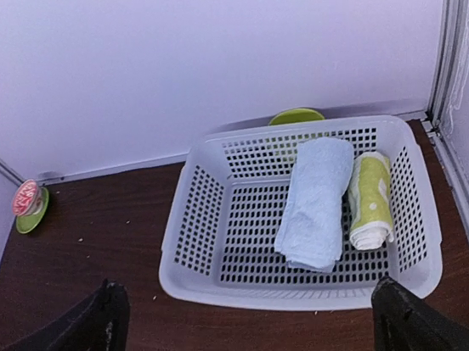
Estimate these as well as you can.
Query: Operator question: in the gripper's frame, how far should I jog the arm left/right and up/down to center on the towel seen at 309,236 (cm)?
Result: right by 8.1 cm, down by 16.3 cm
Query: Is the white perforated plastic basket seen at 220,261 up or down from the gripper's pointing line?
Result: down
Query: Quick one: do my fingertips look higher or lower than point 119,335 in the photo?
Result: higher
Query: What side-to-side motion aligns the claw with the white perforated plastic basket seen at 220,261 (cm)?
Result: left by 4.1 cm
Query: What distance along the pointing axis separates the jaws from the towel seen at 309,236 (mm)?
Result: 215 mm
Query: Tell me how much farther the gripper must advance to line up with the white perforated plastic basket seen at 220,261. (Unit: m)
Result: 0.261 m
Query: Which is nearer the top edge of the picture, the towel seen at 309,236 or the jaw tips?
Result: the towel seen at 309,236
